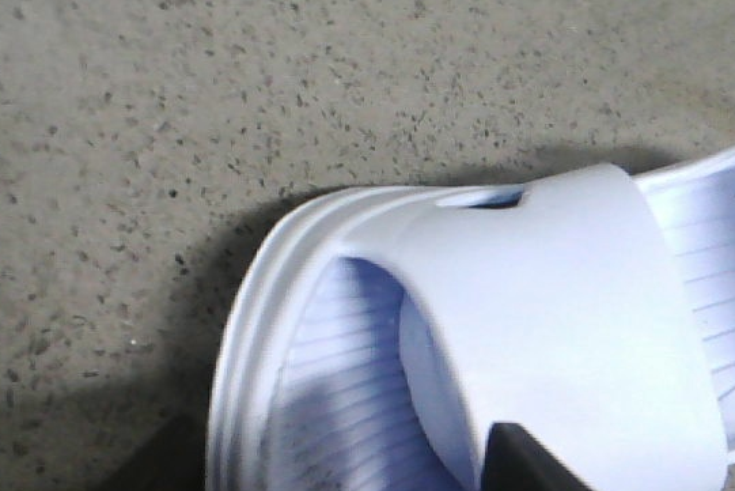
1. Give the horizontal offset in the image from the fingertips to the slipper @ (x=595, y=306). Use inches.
It comes to 2.3 inches to the right.
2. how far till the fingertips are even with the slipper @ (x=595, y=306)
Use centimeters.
Still 4.6 centimeters.
